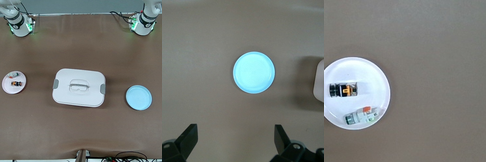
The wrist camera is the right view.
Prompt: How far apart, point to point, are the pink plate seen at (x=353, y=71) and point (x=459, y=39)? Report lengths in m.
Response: They're about 0.265m apart.

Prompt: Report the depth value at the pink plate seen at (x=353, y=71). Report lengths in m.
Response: The camera is 0.617m from the pink plate seen at (x=353, y=71).

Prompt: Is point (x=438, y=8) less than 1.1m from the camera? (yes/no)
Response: Yes.

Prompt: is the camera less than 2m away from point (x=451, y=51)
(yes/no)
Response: Yes.

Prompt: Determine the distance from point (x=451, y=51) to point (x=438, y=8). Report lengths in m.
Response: That's roughly 0.105m.

